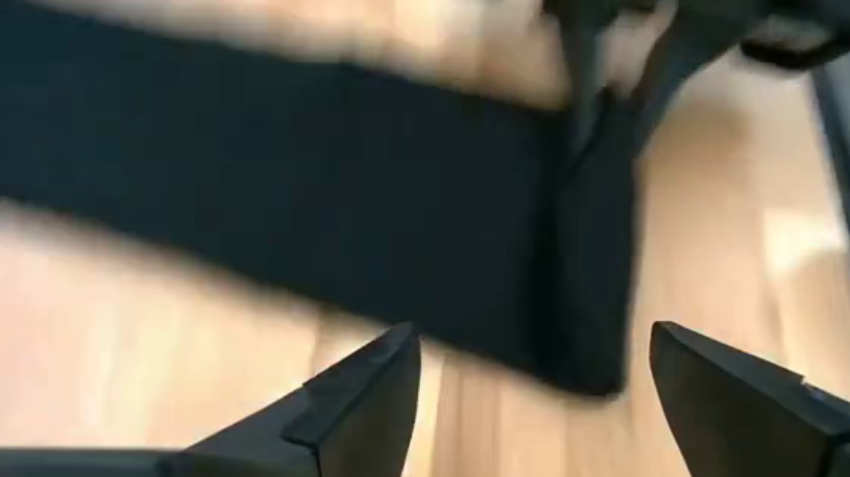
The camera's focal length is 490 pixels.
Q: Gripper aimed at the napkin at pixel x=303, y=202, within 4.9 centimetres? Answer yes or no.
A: no
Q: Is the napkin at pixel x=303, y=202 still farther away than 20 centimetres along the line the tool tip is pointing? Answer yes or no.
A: no
